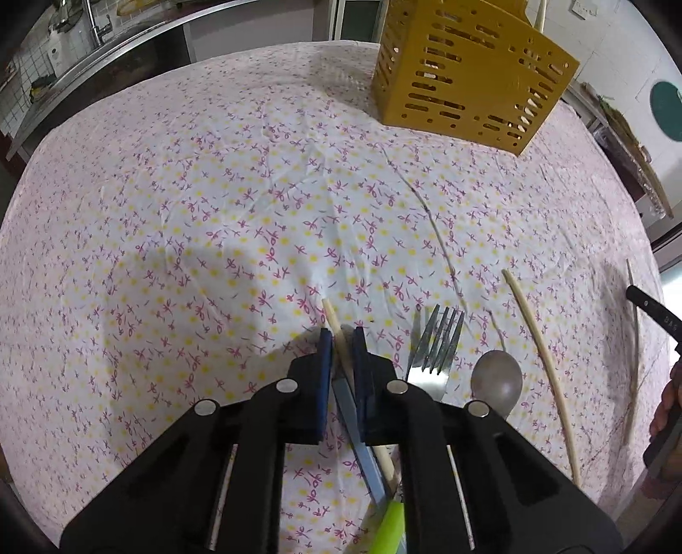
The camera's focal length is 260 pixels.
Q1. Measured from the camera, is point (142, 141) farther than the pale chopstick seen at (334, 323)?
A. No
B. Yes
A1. B. Yes

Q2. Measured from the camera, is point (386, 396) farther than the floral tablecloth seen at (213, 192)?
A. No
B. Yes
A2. A. No

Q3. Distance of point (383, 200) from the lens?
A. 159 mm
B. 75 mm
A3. A. 159 mm

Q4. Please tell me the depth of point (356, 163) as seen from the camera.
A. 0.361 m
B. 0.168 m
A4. B. 0.168 m

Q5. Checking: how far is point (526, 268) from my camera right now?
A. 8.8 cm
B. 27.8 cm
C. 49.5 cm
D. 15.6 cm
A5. D. 15.6 cm

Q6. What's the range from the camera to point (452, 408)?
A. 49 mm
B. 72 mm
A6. B. 72 mm

